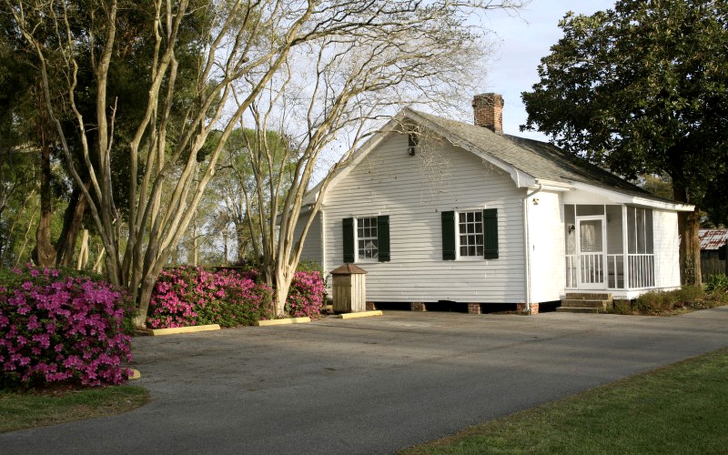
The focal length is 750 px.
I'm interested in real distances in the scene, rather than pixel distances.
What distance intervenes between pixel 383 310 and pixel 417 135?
18.0 ft

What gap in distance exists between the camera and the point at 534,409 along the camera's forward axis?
7395 mm

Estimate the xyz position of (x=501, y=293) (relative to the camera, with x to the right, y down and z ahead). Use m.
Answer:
(3.60, 1.72, 19.52)

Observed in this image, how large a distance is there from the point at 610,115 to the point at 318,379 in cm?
1618

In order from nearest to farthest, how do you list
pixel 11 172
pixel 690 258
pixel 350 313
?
1. pixel 350 313
2. pixel 690 258
3. pixel 11 172

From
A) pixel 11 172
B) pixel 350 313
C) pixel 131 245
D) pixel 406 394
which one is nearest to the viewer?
pixel 406 394

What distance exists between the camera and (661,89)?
21.8 metres

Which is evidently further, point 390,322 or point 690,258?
point 690,258

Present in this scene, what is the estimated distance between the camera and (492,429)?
21.4 feet

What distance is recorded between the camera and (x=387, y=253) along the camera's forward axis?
71.2 ft

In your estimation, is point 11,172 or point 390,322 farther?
point 11,172

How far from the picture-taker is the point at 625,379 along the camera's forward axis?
362 inches

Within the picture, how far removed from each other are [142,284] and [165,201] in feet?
78.9

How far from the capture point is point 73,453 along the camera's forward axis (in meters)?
5.97

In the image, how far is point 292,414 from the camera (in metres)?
7.43

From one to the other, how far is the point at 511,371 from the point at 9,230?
41167mm

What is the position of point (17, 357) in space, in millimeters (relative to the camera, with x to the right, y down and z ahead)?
(-3890, 1463, 8398)

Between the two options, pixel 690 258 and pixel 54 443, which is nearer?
pixel 54 443

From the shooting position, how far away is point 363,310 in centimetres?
2003

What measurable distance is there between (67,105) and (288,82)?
5.72m

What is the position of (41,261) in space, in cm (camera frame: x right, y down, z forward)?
(-944, 100, 2188)

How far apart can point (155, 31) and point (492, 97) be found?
12.3 m

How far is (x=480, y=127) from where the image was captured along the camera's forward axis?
24.1 metres
